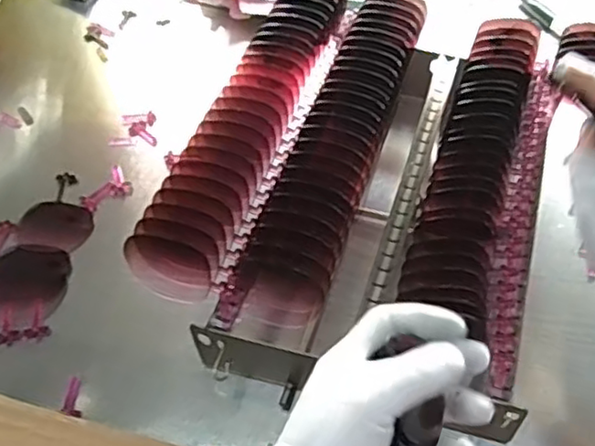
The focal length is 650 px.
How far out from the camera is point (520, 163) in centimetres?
44.3

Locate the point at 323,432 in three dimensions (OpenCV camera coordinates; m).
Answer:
(0.012, 0.093, 0.292)

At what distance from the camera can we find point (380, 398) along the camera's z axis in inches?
11.63

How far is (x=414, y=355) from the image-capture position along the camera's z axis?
1.010 feet

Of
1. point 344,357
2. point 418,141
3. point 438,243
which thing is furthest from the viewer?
point 418,141

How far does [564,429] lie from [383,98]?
30.7cm

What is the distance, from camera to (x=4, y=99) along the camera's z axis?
673mm

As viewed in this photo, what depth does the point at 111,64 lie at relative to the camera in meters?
0.675

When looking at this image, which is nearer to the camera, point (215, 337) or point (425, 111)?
point (215, 337)

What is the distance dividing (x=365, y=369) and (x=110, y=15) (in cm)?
53.0

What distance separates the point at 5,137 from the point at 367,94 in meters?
0.378

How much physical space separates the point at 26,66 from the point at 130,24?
11.5 cm

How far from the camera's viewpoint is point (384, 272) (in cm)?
42.5

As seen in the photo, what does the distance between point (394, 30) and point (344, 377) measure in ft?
1.020

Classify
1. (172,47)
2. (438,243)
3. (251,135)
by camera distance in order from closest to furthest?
1. (438,243)
2. (251,135)
3. (172,47)

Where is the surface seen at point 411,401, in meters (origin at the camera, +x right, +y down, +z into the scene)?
(0.054, 0.083, 0.299)

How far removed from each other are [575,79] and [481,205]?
11.1 centimetres

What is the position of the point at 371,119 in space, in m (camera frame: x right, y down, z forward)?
(0.053, -0.073, 0.455)

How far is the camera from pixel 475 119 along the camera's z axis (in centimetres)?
47.0

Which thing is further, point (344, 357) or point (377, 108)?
point (377, 108)

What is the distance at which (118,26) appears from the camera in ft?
2.270

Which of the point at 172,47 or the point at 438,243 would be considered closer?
the point at 438,243

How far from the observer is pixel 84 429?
0.372 meters
